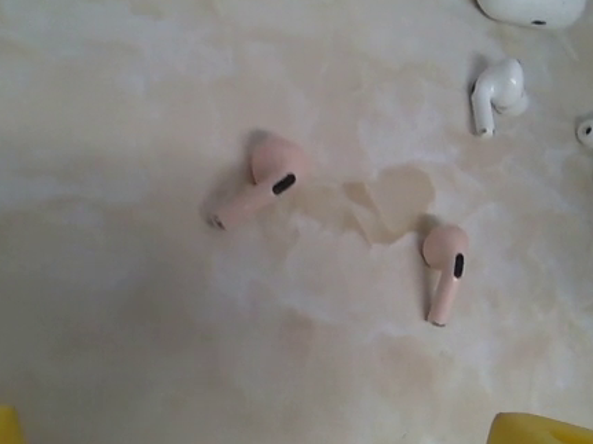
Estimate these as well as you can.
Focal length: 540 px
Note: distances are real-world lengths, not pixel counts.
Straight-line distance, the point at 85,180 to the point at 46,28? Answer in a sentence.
They're about 4.0 cm apart.

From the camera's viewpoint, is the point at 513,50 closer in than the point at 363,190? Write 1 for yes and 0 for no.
0

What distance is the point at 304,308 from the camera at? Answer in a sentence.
Its depth is about 15.5 cm.

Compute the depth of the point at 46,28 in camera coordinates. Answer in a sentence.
I'd estimate 13.1 cm.

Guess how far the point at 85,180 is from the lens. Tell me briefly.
12.9 cm, roughly.

